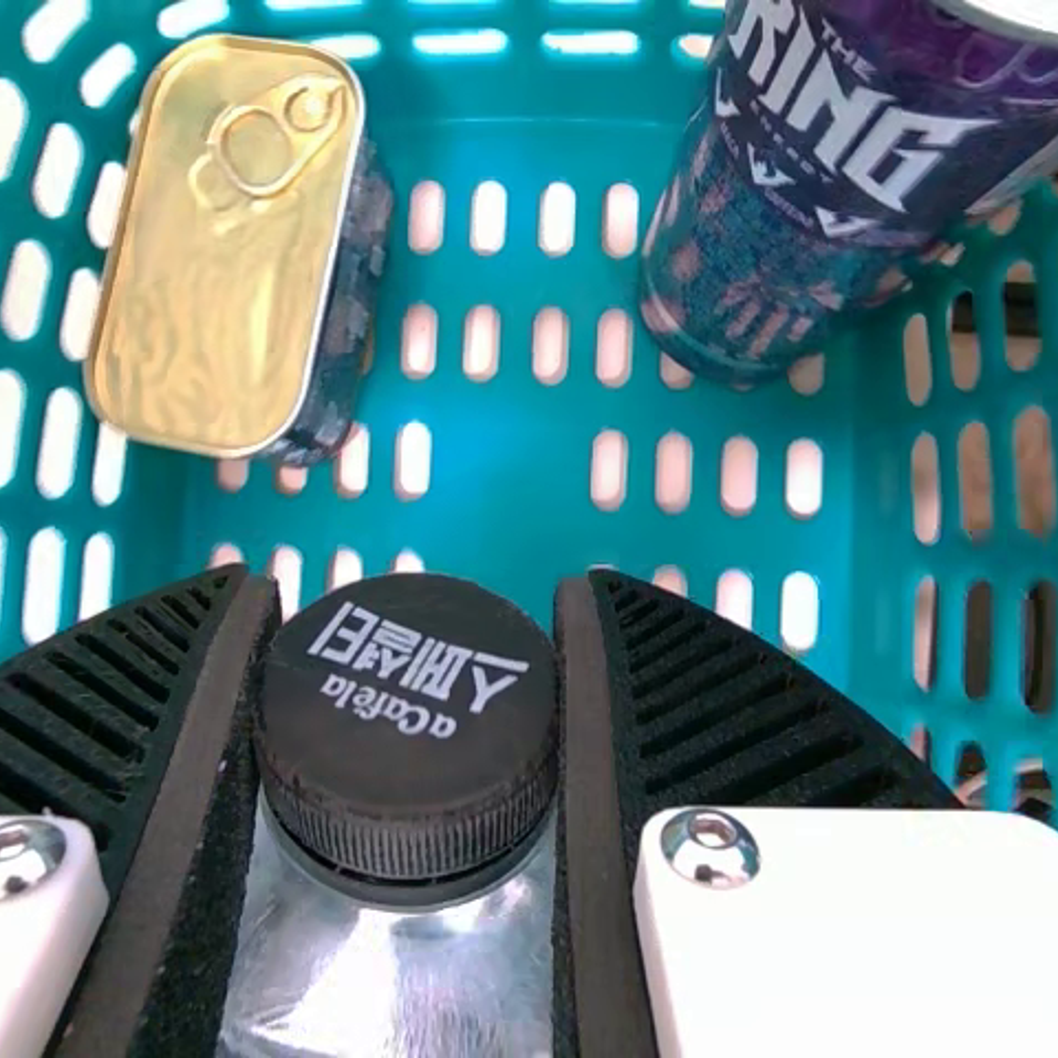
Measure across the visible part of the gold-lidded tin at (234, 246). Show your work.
Physical span ~ 6.7 cm
Opposite edges: (117, 223), (381, 276)
Apparent span = sqrt((381 - 117)**2 + (276 - 223)**2) = 269 px
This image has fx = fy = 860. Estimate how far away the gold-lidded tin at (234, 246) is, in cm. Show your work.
Distance from the camera = focal length * physical span / apparent span = 860 * 6.7 / 269 = 21.4 cm
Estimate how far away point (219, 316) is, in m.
0.203
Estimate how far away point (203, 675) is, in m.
0.098
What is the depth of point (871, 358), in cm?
23.0
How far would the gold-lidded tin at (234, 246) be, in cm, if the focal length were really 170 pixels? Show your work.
Distance from the camera = focal length * physical span / apparent span = 170 * 6.7 / 269 = 4.2 cm
